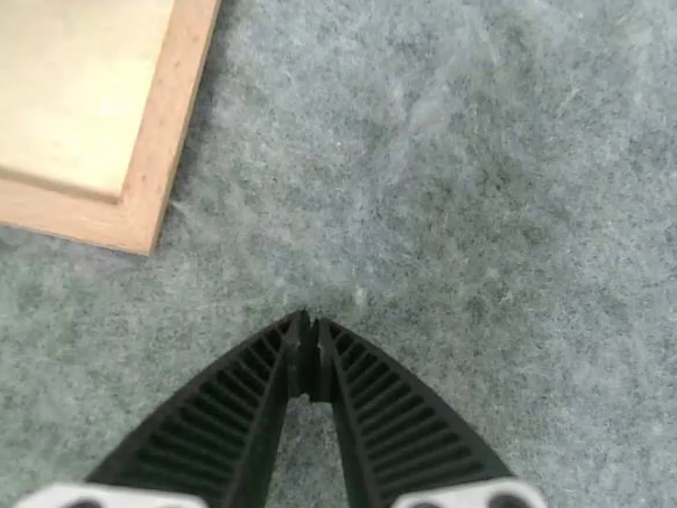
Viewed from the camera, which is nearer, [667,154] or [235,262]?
[235,262]

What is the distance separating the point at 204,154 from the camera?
137mm

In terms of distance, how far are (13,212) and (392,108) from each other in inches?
3.90

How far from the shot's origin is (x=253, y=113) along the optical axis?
0.141 meters

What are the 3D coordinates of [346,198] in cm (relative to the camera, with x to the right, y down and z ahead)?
(0.2, -1.5, 14.3)

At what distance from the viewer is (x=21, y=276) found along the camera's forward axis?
0.124 metres

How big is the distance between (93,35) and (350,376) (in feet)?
0.344

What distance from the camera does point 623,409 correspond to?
0.162 metres

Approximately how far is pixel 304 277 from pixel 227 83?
0.056 meters

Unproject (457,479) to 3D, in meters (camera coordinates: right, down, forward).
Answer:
(0.018, 0.034, 0.082)

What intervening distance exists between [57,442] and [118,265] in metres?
0.042

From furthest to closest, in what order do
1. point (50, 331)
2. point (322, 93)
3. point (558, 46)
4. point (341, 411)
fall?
point (558, 46) → point (322, 93) → point (50, 331) → point (341, 411)

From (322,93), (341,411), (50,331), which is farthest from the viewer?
(322,93)

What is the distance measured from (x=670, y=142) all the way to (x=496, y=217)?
0.071 meters

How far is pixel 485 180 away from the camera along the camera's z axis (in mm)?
155

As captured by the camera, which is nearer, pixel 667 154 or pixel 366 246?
pixel 366 246

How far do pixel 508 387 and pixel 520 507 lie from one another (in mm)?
82

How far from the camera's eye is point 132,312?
0.422 ft

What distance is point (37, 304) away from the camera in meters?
0.125

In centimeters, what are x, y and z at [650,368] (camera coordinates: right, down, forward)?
(9.7, 3.5, 16.6)

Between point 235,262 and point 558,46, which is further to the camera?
point 558,46

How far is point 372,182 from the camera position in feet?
0.477

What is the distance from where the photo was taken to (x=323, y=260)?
0.140 metres
